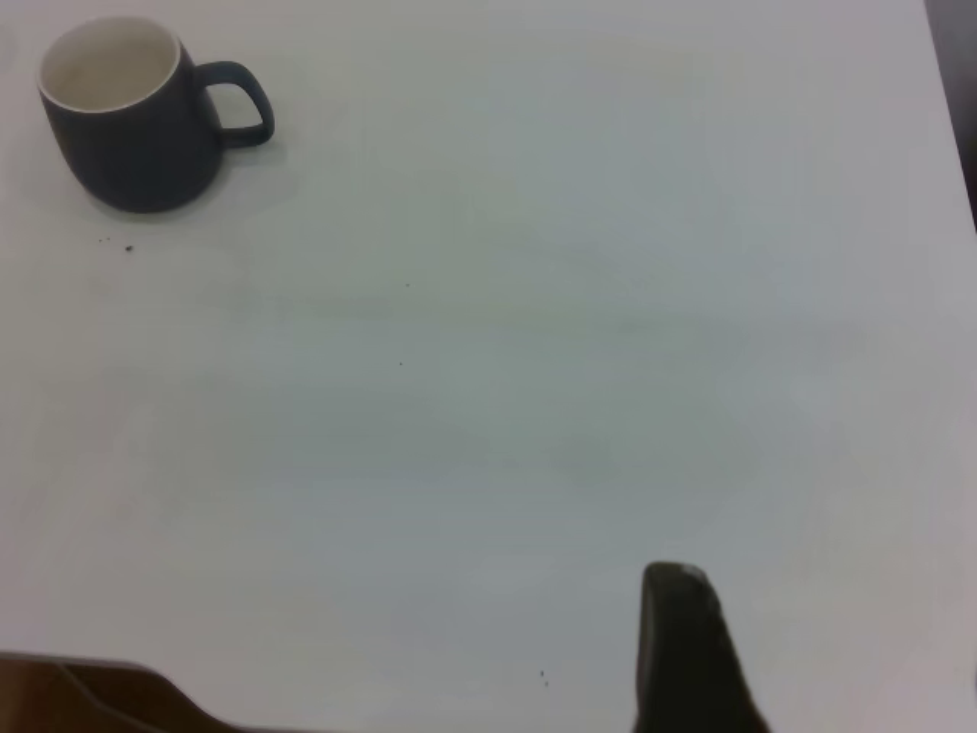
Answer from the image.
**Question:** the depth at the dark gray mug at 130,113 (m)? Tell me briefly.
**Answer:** 0.501 m.

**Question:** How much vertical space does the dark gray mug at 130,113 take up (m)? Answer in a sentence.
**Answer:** It stands 0.085 m high.

